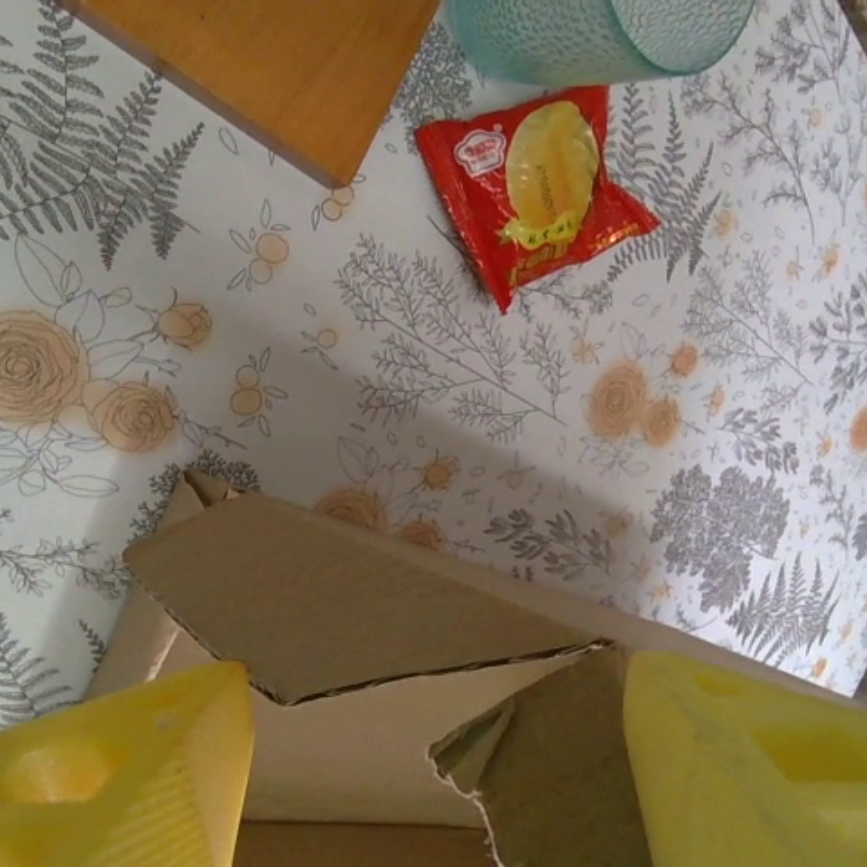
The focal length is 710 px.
Turning the photo 90 degrees so its right edge becomes the bottom, would the red snack packet seen at column 533, row 203 be above or below the gripper? Below.
If the wooden block seen at column 304, row 73 tows the red snack packet seen at column 533, row 203 behind it, which way is the pair heading in the image, left or right? Left.
